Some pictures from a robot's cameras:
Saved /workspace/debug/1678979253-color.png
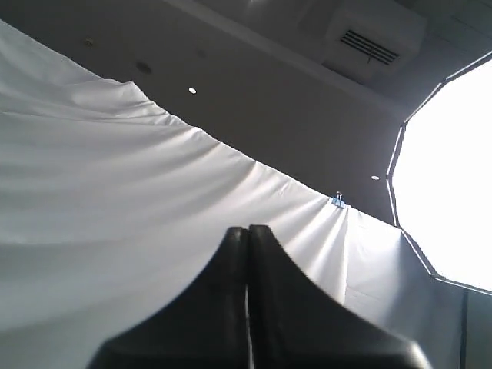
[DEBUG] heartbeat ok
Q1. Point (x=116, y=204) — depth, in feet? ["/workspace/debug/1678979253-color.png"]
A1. 3.6

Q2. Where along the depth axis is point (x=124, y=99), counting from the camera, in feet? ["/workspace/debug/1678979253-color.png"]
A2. 4.1

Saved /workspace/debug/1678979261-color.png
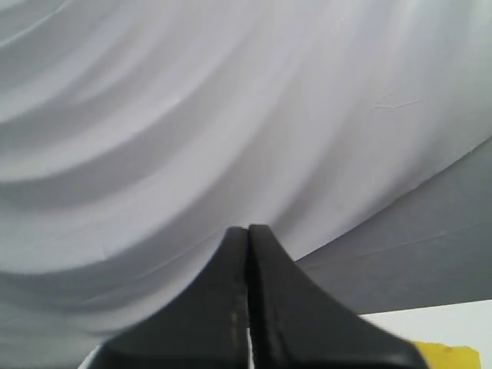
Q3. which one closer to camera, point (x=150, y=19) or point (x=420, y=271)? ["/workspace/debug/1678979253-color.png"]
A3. point (x=420, y=271)

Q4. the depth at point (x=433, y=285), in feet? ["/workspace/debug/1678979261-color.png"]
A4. 3.5

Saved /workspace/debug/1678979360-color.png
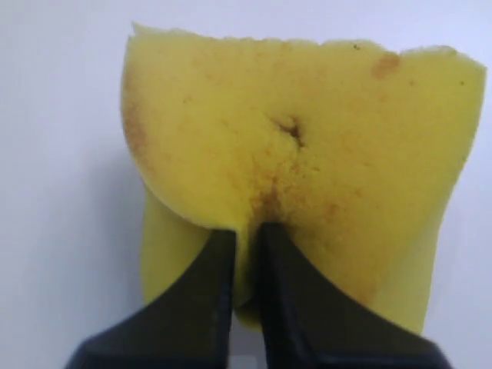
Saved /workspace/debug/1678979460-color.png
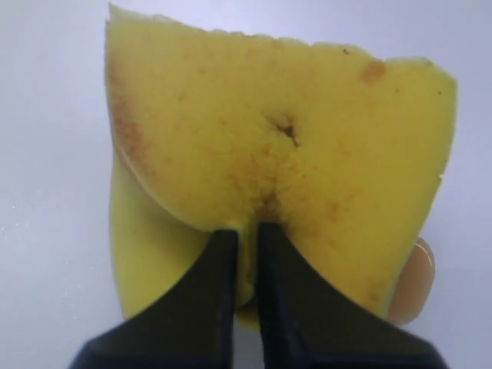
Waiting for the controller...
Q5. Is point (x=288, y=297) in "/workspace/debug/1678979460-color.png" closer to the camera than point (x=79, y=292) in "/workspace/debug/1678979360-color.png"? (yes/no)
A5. Yes.

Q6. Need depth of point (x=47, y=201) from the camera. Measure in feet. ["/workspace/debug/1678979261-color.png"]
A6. 3.8

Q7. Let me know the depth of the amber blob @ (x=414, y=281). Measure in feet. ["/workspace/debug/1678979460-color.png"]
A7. 0.6

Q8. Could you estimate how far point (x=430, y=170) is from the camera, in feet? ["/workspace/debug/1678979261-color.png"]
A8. 3.2

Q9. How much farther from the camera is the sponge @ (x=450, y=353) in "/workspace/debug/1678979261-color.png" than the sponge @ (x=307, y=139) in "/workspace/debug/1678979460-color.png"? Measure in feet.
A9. 0.9

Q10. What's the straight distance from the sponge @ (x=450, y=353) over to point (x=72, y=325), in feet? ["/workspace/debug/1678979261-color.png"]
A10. 4.1

